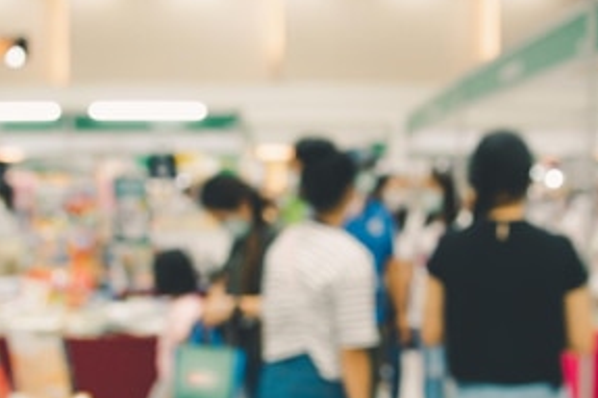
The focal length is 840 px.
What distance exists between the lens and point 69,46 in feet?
41.0

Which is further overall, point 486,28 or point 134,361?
point 486,28

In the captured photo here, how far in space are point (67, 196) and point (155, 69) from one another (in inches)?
256

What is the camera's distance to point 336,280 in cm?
233

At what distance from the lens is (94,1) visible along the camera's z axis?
488 inches

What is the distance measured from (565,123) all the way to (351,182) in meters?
10.4

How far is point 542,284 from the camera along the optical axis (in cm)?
211

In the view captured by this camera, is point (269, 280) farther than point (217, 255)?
No

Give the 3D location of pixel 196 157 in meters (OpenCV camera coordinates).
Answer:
(-0.82, -0.33, 6.83)

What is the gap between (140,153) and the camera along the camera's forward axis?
7135 mm

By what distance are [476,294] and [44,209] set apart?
4.72 m

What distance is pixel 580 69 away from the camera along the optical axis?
5398 mm

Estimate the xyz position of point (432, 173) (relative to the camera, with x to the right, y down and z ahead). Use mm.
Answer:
(777, -143, 4870)

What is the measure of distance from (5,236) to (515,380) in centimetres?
466

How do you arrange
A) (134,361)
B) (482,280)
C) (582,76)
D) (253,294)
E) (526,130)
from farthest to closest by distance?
(526,130), (582,76), (134,361), (253,294), (482,280)

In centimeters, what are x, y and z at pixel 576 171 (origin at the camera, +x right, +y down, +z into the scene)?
(347, -34, 1041)

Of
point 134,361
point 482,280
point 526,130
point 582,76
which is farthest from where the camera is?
point 526,130

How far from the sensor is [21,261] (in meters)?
5.89

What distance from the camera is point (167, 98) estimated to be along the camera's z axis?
12351 millimetres

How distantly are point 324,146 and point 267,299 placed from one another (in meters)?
0.50

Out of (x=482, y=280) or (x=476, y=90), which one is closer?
(x=482, y=280)

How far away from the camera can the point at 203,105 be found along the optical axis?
12262 millimetres

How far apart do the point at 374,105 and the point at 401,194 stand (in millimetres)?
2399
